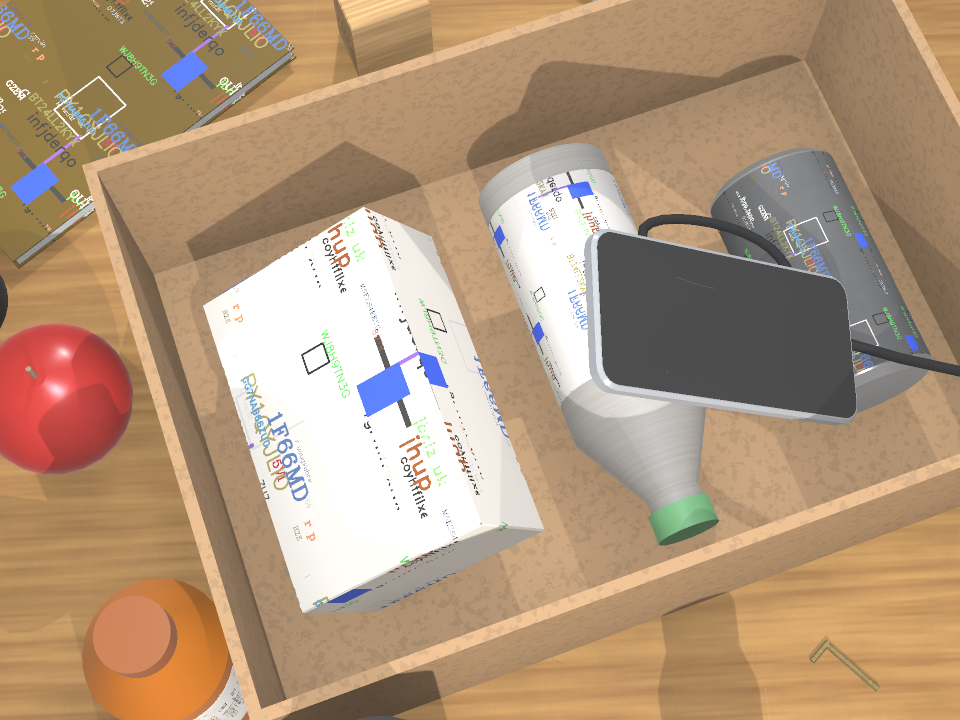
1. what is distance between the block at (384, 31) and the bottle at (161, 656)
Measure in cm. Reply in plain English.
I get 36.2 centimeters.
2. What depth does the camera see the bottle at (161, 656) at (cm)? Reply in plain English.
It's about 56.7 centimeters away.
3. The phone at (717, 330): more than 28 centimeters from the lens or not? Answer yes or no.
yes
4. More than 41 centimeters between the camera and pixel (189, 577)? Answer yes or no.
yes
